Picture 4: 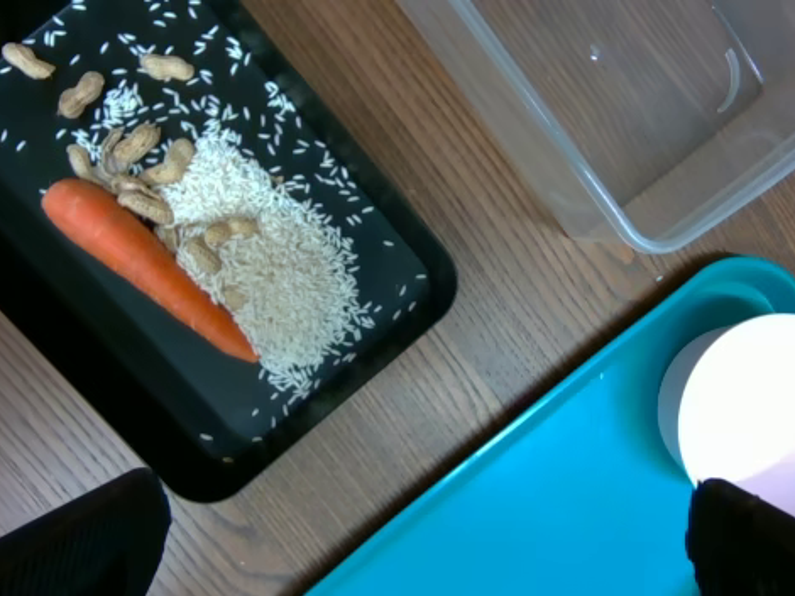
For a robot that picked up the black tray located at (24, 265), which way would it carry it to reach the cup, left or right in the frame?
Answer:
right
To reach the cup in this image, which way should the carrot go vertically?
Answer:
down
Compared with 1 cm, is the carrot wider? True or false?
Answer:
true
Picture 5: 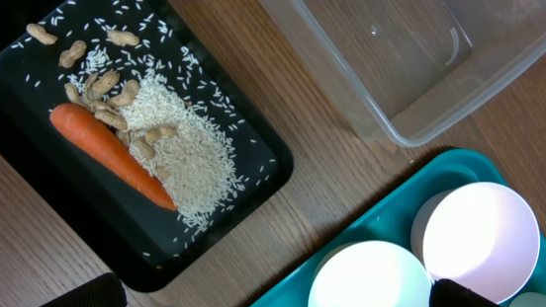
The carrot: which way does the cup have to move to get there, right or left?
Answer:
left
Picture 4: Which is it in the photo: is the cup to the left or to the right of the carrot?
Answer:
right
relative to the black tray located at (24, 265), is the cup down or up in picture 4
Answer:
down
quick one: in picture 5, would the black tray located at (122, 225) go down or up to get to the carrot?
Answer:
up
